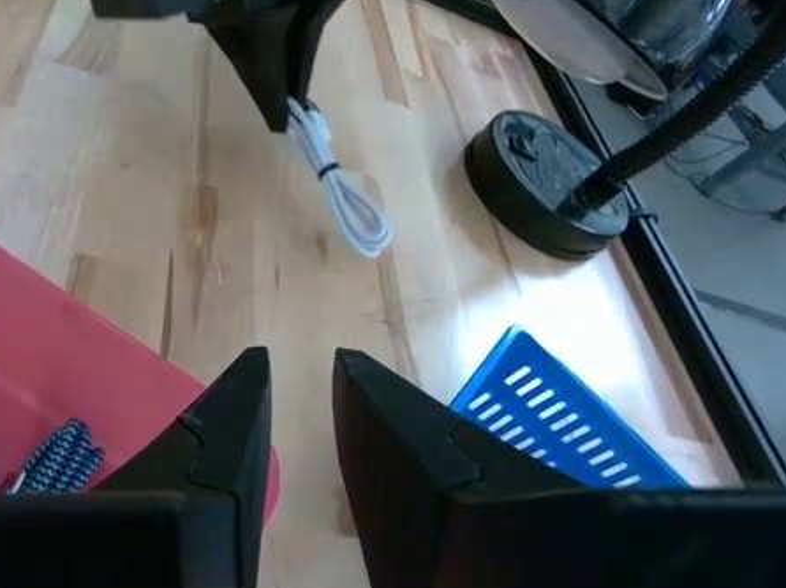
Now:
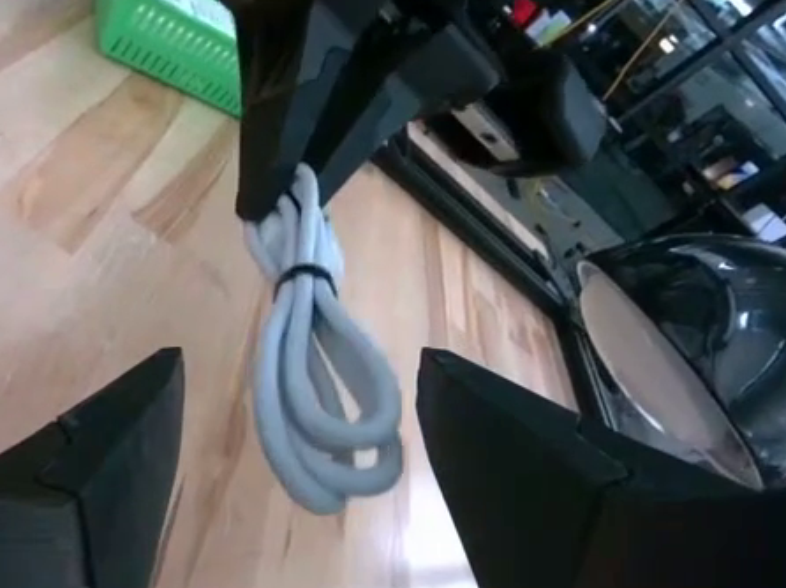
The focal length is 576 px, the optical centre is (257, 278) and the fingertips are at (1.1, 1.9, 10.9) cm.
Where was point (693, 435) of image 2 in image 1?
[611, 73]
